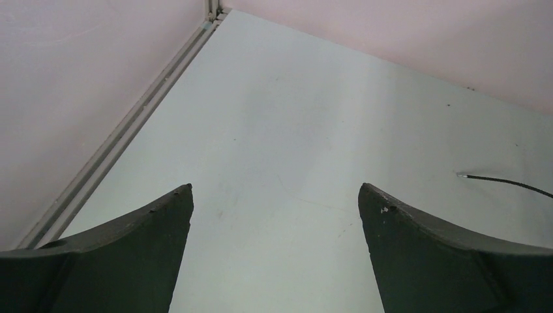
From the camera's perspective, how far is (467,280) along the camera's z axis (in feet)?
0.212

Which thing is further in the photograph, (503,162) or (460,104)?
(460,104)

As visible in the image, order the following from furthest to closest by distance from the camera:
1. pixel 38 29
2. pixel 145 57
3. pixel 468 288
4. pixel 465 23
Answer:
pixel 465 23, pixel 145 57, pixel 38 29, pixel 468 288

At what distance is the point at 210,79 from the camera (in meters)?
0.514

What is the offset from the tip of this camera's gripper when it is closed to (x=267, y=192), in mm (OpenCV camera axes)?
(-15, 33, 268)

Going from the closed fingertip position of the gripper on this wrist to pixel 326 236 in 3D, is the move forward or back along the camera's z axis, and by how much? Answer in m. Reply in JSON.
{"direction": "forward", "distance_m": 0.247}

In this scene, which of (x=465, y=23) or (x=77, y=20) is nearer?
(x=77, y=20)

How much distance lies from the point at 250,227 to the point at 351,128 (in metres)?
0.256

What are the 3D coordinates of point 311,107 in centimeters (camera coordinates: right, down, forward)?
(6.0, -9.1, 51.8)

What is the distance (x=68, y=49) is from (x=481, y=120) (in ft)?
2.359

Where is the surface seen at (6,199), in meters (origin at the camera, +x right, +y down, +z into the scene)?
(-0.330, 0.052, 0.338)

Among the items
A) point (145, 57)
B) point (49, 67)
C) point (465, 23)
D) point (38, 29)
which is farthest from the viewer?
point (465, 23)

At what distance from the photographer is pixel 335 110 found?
523mm

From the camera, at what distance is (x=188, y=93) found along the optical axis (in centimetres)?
49.1

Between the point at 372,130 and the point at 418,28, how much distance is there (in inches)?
9.75

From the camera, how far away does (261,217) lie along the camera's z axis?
1.301ft

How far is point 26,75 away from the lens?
30.8 centimetres

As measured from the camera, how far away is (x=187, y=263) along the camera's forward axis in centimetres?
35.1

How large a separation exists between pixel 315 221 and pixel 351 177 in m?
0.100

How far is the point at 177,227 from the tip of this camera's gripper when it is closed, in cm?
5.1

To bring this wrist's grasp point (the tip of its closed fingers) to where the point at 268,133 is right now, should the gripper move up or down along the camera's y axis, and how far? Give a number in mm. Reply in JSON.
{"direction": "up", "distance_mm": 58}

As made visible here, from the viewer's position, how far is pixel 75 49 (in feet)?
1.166

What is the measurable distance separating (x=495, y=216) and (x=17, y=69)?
0.683m

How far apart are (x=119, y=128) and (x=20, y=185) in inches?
6.41

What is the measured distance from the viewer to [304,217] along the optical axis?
406 millimetres

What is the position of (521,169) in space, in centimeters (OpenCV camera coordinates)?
(45.4, 2.3, 51.9)
